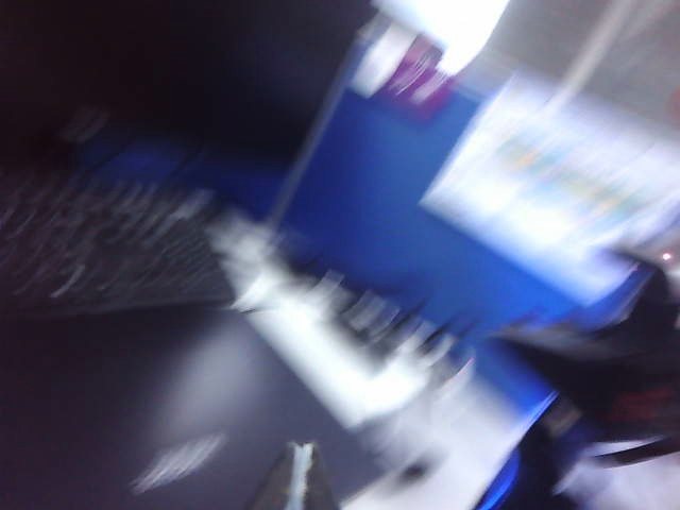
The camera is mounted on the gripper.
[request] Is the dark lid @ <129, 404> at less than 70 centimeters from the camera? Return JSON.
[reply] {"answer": true}
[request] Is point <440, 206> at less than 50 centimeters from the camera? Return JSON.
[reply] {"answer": false}
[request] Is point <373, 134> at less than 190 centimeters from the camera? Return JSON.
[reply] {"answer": true}
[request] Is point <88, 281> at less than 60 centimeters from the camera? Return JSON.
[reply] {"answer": true}
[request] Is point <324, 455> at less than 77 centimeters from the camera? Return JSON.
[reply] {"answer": true}
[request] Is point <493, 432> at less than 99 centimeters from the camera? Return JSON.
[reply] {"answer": true}
